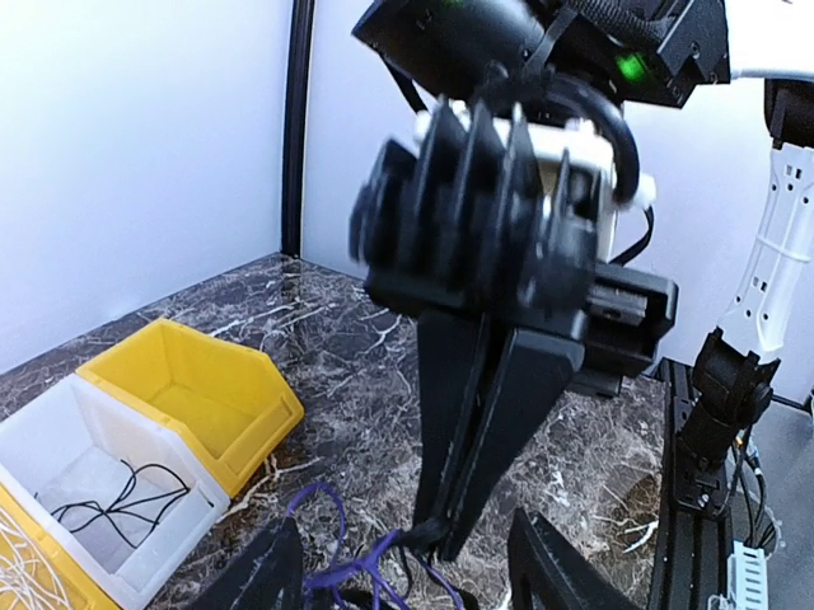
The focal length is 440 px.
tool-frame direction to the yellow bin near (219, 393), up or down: down
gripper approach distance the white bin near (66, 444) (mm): 162
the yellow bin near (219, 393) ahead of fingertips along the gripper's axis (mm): 278
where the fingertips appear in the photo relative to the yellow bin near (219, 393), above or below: below
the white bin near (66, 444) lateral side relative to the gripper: left
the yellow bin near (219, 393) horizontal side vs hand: left
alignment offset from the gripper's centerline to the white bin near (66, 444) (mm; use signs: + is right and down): -301, 149
